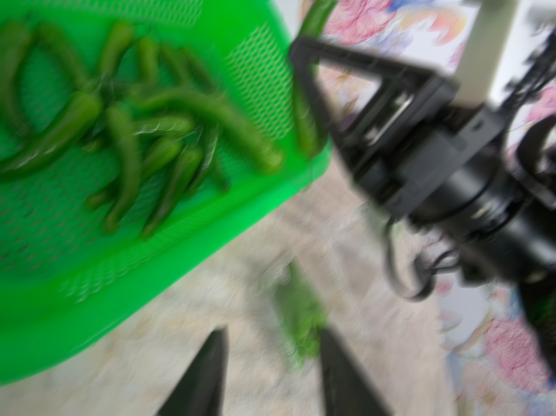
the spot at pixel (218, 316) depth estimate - 26 centimeters
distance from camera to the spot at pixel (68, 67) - 19 centimeters
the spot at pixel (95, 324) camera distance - 11 centimeters
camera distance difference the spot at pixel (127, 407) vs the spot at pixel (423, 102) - 7 centimeters
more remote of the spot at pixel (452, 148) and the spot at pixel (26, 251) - the spot at pixel (26, 251)
